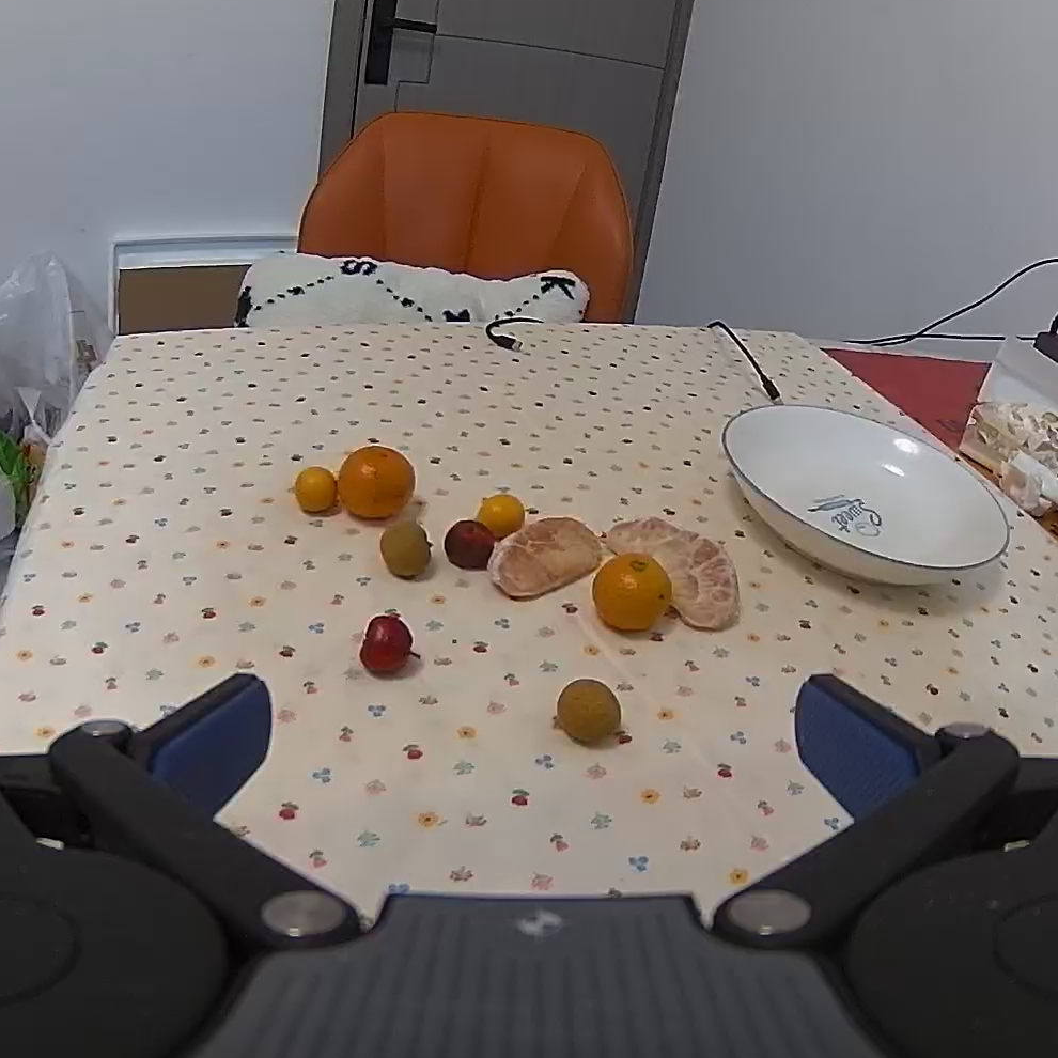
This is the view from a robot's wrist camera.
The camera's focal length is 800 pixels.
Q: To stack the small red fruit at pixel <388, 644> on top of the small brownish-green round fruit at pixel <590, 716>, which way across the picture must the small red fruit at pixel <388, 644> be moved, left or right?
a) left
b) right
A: b)
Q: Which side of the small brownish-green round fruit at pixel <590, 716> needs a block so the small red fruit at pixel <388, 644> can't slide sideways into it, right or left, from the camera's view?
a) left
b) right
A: a)
